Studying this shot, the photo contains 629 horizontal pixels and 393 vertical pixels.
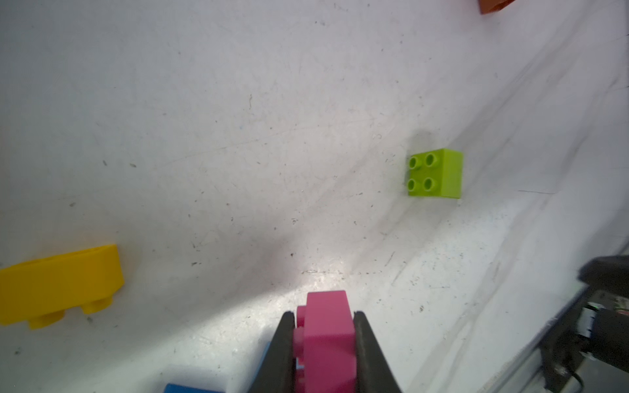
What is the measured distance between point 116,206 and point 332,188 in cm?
11.2

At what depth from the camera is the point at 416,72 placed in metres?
0.174

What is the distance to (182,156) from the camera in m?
0.113

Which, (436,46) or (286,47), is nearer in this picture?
(286,47)

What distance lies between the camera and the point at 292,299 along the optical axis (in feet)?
0.459

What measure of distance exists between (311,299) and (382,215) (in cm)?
8.6

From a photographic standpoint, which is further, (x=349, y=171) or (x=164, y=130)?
(x=349, y=171)

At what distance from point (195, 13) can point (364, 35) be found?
4.09 inches

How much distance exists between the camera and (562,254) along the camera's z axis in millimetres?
284

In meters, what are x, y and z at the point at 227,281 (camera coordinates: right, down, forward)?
(-0.055, 0.044, 0.124)

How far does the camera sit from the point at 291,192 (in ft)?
0.449

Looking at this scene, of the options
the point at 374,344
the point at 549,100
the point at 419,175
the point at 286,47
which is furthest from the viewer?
the point at 549,100

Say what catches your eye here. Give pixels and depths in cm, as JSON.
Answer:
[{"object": "pink brick", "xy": [326, 340], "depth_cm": 8.0}, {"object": "lime brick", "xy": [436, 173], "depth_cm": 15.3}]

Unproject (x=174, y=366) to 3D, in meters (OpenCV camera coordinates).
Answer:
(-0.079, 0.083, 0.115)

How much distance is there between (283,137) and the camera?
134 mm

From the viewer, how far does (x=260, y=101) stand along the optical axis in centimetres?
12.7

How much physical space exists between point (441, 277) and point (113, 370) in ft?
0.727

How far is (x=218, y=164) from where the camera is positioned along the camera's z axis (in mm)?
120
